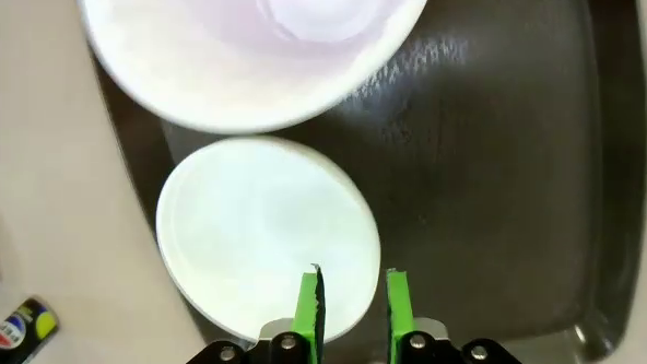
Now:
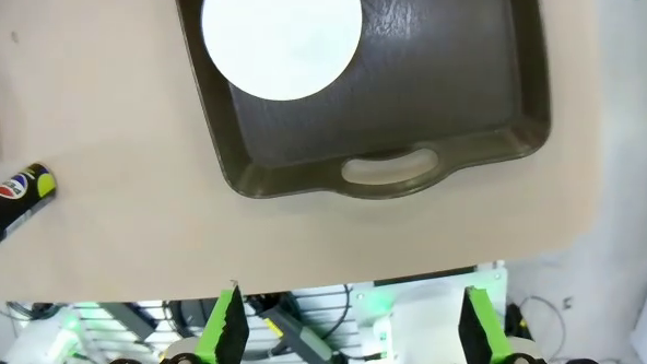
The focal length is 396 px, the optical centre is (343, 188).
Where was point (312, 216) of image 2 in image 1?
out of view
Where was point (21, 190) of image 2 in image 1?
[19, 337]
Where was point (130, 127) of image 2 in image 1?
[120, 292]
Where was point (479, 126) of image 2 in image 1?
[538, 325]
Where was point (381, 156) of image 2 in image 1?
hidden
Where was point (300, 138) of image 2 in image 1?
hidden
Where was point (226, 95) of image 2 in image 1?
hidden
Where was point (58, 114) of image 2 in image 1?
[45, 259]
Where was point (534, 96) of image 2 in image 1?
[614, 296]
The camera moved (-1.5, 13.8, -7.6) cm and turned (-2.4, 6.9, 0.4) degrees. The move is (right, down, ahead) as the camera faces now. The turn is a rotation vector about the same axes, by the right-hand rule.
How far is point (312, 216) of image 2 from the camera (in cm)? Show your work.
Match in image 1: out of view, so can't triangulate
Depth ~ 37.8 cm
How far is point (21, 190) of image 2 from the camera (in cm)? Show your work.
Match in image 1: (19, 337)
Lens distortion: too large to triangulate
Depth ~ 32.1 cm
